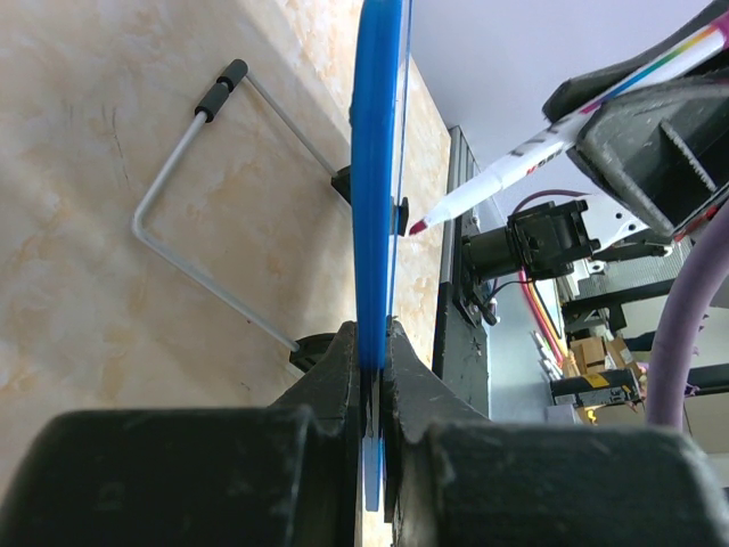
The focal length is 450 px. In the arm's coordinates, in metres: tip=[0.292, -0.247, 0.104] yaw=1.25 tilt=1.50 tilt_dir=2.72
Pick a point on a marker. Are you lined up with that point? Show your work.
Marker: pixel (535, 153)
Going straight down, the gripper lands at: (196, 382)
Offset right in the image ≈ 0.006 m
Offset up in the image ≈ 0.052 m
Image right, in the arm's axes = (cos(yaw), sin(yaw)) = (cos(1.25), sin(1.25)) = (0.315, 0.949)
Image up, in the arm's axes = (-sin(yaw), cos(yaw)) = (-0.949, 0.315)
Move = offset right · image right + offset up · image up = 0.006 · (0.315, 0.949) + 0.052 · (-0.949, 0.315) = (-0.047, 0.022) m
Goal = tip + move = (0.292, -0.247) + (-0.047, 0.022) = (0.245, -0.225) m
Length of the move = √((-0.047)² + 0.022²) = 0.052 m
Lined up (within 0.02 m)? 0.052 ≥ 0.02, so no
